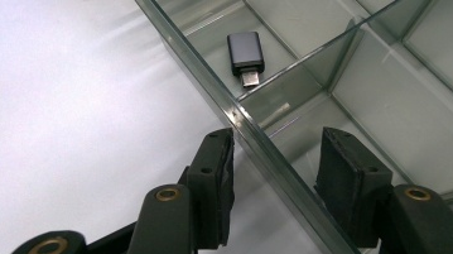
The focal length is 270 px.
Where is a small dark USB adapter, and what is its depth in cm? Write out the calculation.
Pixel: (244, 41)
Endpoints: (231, 61), (263, 57)
Size in the image = √((263 - 231)² + (61 - 57)²) = 32 px
Real size ≈ 1.4 cm
Depth = focal length · real size / size in the image = 270 · 1.4 / 32 = 11.8 cm
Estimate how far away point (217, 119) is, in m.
0.118
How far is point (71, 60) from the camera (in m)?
0.125
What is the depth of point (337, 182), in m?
0.074
